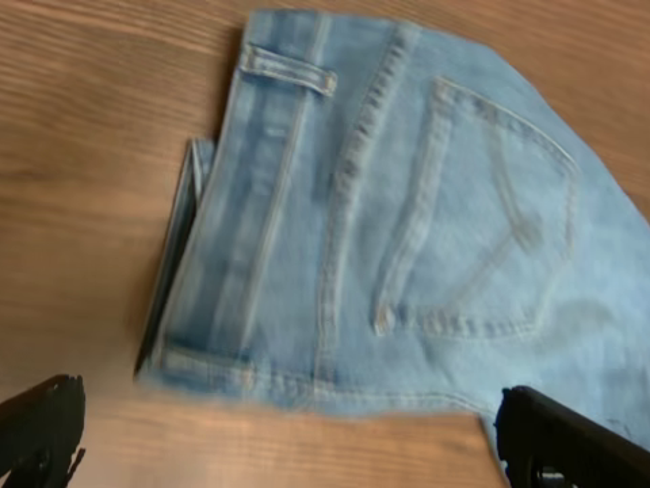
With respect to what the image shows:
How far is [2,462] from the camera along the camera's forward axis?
6.7 centimetres

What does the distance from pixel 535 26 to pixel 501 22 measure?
0.098 ft

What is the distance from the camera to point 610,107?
0.36 metres

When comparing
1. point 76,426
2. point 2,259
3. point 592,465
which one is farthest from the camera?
point 2,259

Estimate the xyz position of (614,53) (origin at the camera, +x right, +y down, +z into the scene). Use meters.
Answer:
(0.225, -0.149, 0.357)

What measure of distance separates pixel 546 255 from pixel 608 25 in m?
0.21

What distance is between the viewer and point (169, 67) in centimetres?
24.7

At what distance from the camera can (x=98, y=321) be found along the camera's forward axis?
244 mm

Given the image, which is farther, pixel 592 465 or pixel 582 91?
pixel 582 91

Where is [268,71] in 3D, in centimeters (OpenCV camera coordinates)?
(-3.0, -9.0, 22.8)

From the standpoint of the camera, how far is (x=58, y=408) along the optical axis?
83mm

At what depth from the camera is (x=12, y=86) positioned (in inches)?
8.67

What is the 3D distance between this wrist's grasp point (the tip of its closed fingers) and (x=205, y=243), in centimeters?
14.3

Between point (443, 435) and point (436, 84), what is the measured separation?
0.25 metres

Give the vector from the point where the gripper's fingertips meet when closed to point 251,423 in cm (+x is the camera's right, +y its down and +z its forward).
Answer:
(-4.0, 8.2, 18.5)

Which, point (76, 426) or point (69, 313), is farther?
point (69, 313)

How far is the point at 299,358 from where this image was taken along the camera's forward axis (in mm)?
242

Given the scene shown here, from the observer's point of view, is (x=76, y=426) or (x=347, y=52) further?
(x=347, y=52)

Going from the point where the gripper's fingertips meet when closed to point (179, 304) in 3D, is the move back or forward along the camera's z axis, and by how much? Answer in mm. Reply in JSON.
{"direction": "forward", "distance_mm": 120}

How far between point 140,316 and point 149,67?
0.14m

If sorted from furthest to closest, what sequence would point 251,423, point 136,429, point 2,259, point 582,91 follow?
1. point 582,91
2. point 251,423
3. point 136,429
4. point 2,259

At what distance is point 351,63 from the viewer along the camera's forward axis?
238mm

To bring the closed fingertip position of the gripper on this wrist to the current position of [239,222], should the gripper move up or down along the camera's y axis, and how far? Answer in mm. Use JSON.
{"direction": "up", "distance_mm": 45}

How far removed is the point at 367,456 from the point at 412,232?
170 millimetres

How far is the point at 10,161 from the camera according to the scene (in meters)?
0.22

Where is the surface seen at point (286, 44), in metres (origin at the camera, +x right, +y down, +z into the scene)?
(-0.020, -0.105, 0.229)

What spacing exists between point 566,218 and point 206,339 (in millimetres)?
235
